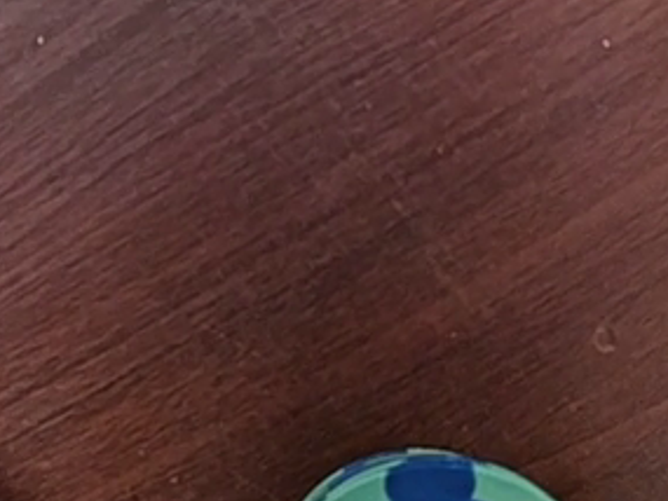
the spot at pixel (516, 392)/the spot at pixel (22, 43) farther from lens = The spot at pixel (22, 43).
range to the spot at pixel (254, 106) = 0.132 meters.
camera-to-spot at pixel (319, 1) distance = 0.134 meters.
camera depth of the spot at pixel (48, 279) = 0.132 meters.
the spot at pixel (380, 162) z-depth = 0.127 meters.
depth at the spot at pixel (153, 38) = 0.137 meters.
